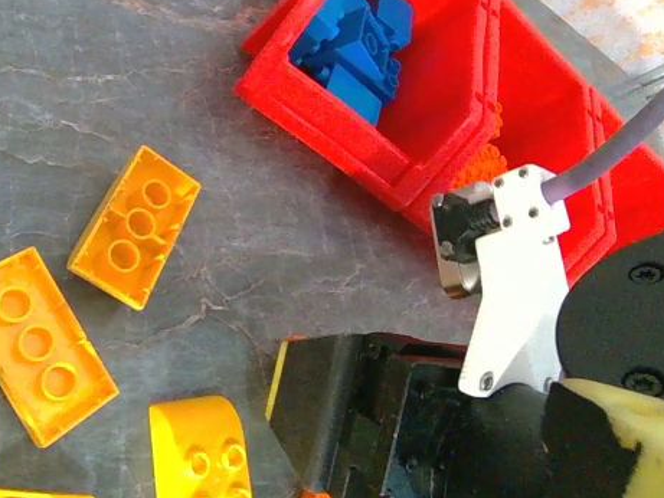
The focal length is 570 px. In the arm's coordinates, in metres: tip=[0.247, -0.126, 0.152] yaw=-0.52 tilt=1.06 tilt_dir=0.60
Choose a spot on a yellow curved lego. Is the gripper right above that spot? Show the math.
Yellow curved lego: pixel (198, 436)
Going straight down, the gripper lands at: (24, 445)
Offset right in the image: about 0.060 m
Offset up in the image: about 0.004 m
Image right, in the arm's axes = (cos(yaw), sin(yaw)) = (cos(-0.52), sin(-0.52)) = (0.868, -0.497)
Image up, in the arm's axes = (-sin(yaw), cos(yaw)) = (0.497, 0.868)
Move = offset right * image right + offset up * image up = 0.060 * (0.868, -0.497) + 0.004 * (0.497, 0.868) = (0.054, -0.026) m
New position = tip + move = (0.247, -0.126) + (0.054, -0.026) = (0.301, -0.152) m
Length of the move = sqrt(0.054^2 + (-0.026)^2) = 0.060 m
Lined up (within 0.02 m)? 0.060 >= 0.02, so no
